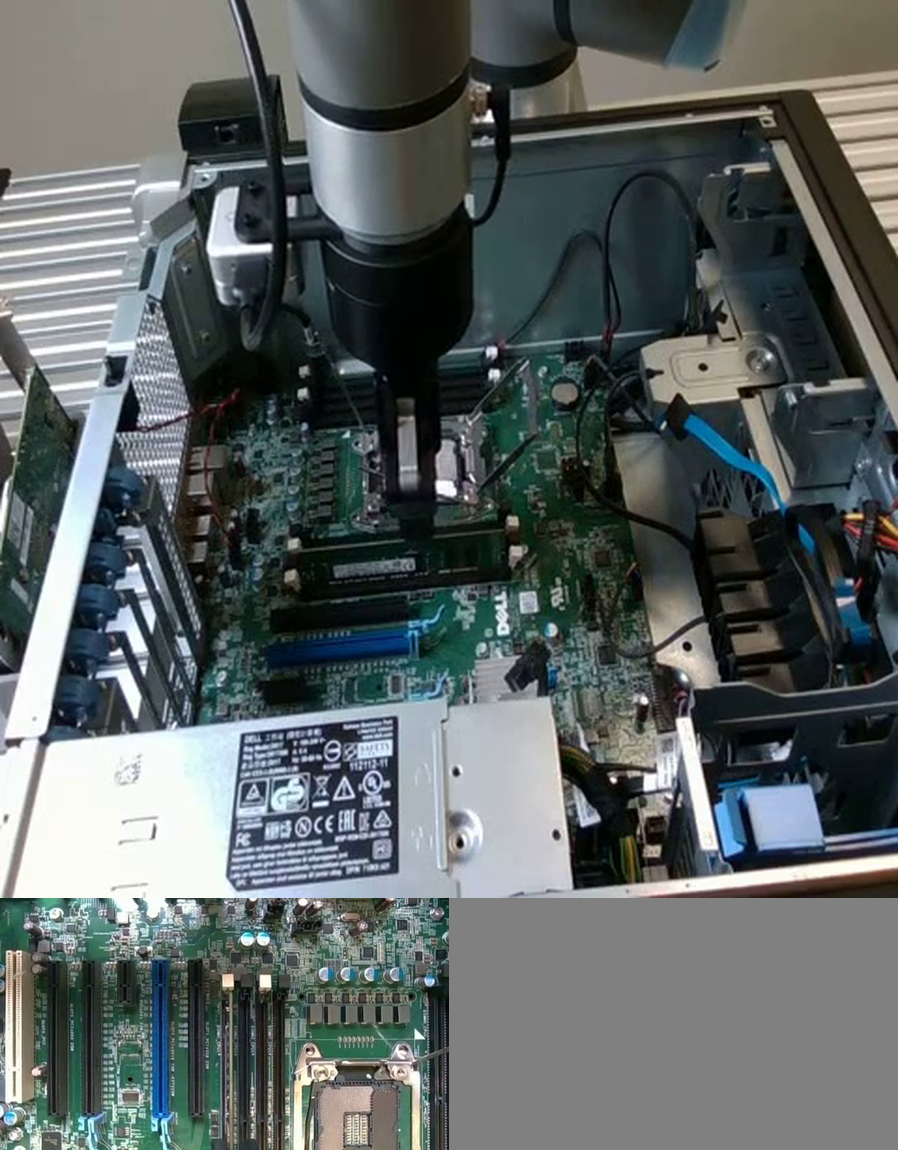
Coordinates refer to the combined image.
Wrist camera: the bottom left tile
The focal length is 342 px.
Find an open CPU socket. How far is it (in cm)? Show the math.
Location: (356, 1125)
Endpoints: (294, 1124), (420, 1123)
Size in the image = √((420 − 294)² + (1124 − 1123)²) = 126 px
Actual size ≈ 7.6 cm
Depth = focal length × actual size / size in the image = 342 × 7.6 / 126 = 20.6 cm
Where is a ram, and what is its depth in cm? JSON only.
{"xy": [230, 1088], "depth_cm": 19.9}
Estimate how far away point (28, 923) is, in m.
0.194
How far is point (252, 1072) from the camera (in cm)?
20.2
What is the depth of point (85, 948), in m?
0.205
